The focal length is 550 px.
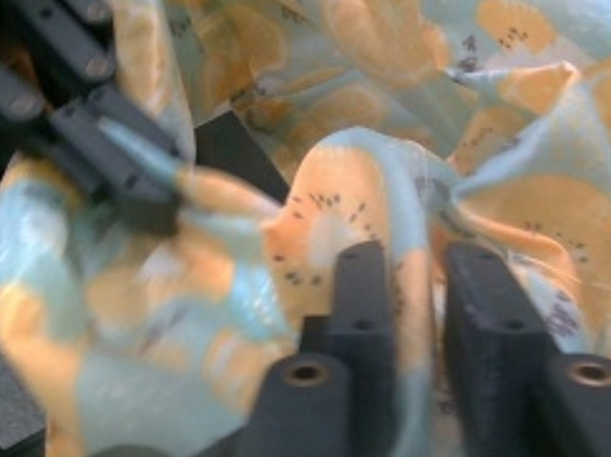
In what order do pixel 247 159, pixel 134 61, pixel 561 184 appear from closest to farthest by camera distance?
pixel 561 184 → pixel 134 61 → pixel 247 159

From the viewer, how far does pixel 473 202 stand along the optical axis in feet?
0.423

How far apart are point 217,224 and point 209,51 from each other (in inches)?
4.91

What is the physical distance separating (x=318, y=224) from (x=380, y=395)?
4.8 centimetres

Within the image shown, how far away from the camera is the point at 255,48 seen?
0.769 feet

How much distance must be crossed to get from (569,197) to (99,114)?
0.121 m

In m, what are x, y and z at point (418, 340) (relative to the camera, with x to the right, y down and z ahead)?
(0.019, 0.018, 0.087)

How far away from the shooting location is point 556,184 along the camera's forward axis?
0.417 ft

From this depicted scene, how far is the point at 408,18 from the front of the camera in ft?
0.626

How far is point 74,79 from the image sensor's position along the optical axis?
0.554ft

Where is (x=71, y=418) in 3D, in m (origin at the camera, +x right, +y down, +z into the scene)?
(-0.043, 0.035, 0.105)

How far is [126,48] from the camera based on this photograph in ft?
0.580

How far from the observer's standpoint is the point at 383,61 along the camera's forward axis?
0.200 meters

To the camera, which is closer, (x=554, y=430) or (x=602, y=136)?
(x=554, y=430)

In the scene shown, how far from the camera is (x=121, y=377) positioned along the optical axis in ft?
0.360

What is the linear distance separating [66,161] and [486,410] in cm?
11.8

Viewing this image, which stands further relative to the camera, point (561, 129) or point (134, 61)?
point (134, 61)

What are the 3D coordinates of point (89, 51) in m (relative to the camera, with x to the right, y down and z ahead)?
(-0.062, -0.052, 0.169)

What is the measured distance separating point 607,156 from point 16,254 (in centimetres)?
13.5

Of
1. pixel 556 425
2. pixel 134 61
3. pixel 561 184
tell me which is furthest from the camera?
pixel 134 61

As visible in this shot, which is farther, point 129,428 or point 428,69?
point 428,69

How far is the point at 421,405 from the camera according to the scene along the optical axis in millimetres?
81

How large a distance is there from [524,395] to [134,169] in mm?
104
